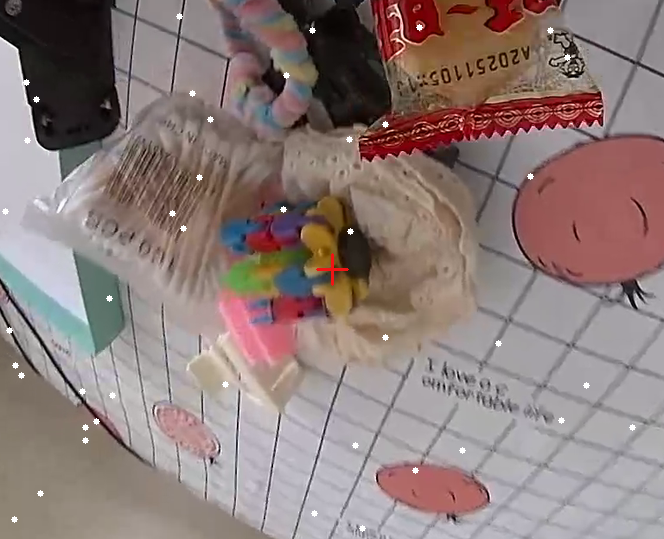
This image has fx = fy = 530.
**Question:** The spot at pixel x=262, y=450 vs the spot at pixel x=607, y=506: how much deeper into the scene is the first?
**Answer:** about 4.1 inches

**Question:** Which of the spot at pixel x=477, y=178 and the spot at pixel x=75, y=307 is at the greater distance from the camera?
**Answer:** the spot at pixel x=75, y=307

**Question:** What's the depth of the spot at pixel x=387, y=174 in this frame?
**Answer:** about 6.0 inches

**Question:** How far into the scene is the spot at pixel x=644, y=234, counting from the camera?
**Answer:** about 6.3 inches

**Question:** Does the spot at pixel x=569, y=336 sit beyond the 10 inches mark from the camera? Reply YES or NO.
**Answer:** NO

